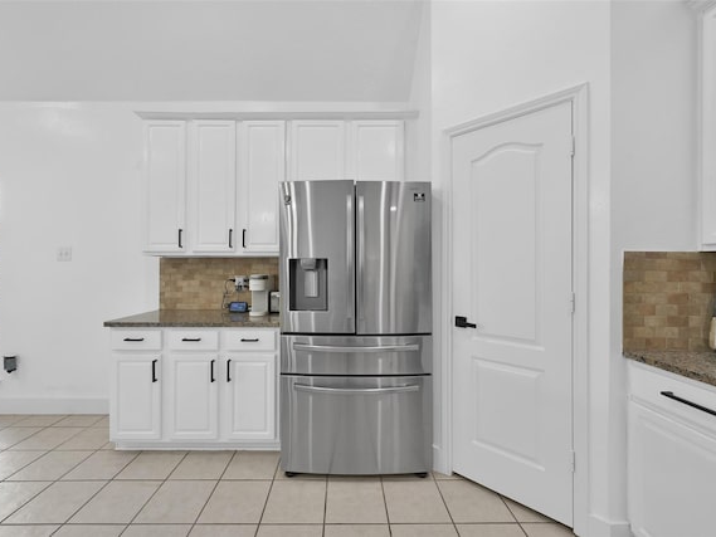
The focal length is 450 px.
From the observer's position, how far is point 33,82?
145 inches

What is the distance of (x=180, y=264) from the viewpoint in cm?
382

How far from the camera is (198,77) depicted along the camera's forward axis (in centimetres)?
365

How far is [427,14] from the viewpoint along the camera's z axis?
10.4 ft

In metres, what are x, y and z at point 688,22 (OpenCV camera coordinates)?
(1.51, -1.13, 2.12)

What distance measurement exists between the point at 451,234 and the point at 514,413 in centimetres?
107

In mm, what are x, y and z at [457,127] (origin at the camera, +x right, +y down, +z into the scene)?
(593, -844, 2730)

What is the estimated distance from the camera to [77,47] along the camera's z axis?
11.3 feet

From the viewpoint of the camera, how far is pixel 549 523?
231 centimetres

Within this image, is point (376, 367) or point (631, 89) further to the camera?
point (376, 367)

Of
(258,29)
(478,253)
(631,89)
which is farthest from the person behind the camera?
(258,29)

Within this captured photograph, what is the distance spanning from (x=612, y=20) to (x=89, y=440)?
412 centimetres

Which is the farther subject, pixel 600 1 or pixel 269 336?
pixel 269 336

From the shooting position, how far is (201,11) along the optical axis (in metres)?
3.27

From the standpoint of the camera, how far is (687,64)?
2.11 meters

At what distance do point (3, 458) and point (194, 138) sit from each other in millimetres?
2579

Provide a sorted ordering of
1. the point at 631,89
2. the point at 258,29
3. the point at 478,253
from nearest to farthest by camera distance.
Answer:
the point at 631,89 → the point at 478,253 → the point at 258,29

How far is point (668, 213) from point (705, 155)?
285 millimetres

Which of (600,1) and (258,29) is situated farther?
(258,29)

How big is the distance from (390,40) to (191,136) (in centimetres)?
169

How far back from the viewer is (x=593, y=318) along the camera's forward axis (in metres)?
2.16

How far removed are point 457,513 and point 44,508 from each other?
2.20 metres

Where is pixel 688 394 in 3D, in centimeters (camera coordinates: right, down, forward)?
(123, 47, 172)
